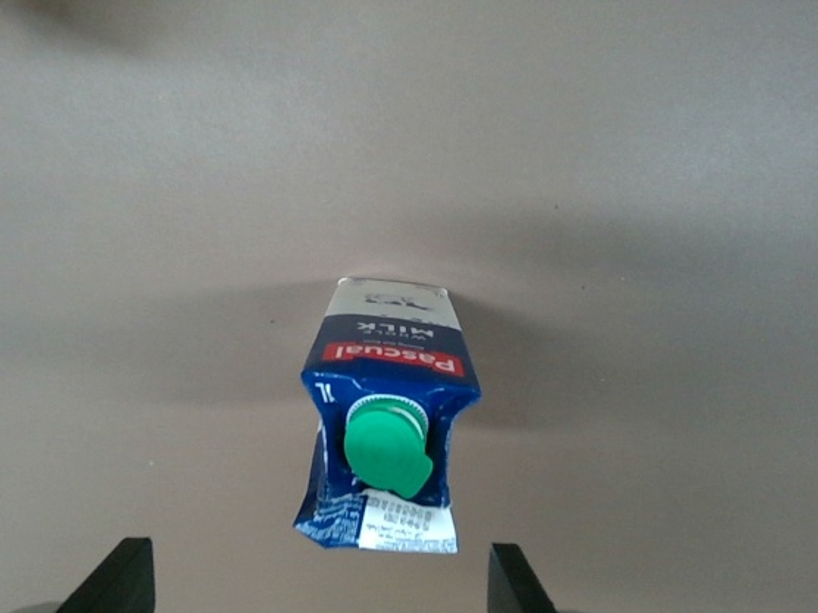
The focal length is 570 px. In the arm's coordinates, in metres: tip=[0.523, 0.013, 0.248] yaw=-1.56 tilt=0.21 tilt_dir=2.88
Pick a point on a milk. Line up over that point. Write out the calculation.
Milk: pixel (390, 399)
Going straight down, the gripper lands at: (339, 474)
Gap right in the picture ≈ 0.019 m
Gap up in the picture ≈ 0.030 m
Picture right, in the arm's axes = (cos(yaw), sin(yaw)) = (cos(-1.56), sin(-1.56)) = (0.011, -1.000)
Picture up, in the arm's axes = (-sin(yaw), cos(yaw)) = (1.000, 0.011)
Move = gap right × picture right + gap up × picture up = 0.019 × (0.011, -1.000) + 0.030 × (1.000, 0.011) = (0.030, -0.019) m
New position = tip + move = (0.523, 0.013) + (0.030, -0.019) = (0.553, -0.006) m
Distance to move = √(0.030² + (-0.019)²) = 0.036 m
Lined up to begin with (within 0.02 m)? 0.036 ≥ 0.02, so no
